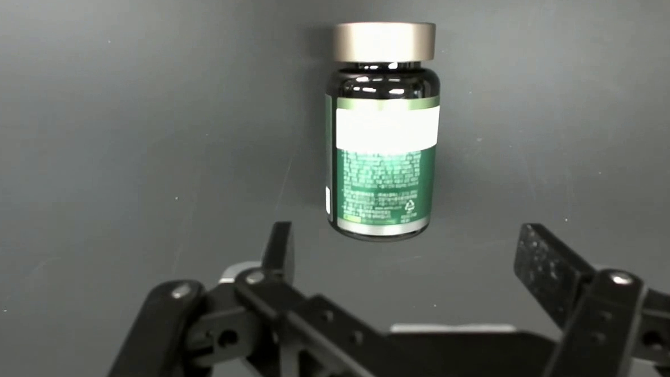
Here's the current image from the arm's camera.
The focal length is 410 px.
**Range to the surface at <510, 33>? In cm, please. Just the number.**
25.9

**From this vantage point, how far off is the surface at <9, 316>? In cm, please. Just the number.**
32.2

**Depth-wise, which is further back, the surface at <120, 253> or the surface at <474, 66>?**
surface at <120, 253>

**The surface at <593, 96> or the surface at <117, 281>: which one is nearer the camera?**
surface at <593, 96>

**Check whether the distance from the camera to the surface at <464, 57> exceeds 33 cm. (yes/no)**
no

